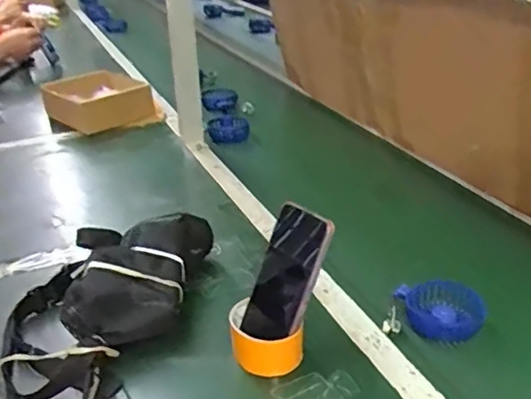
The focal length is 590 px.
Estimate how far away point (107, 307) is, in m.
0.661
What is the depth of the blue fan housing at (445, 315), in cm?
69.1
